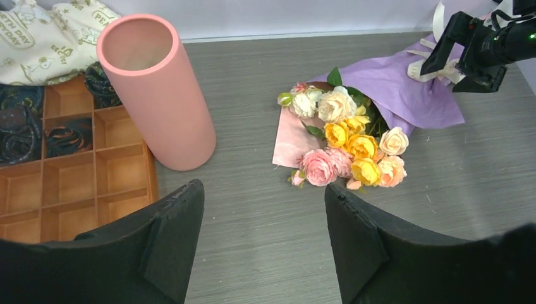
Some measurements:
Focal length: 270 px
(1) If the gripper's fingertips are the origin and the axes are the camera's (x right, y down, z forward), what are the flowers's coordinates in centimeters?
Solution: (14.8, -3.8, 34.6)
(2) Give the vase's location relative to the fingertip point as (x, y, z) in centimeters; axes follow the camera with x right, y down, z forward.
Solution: (-12.1, -8.6, 16.6)
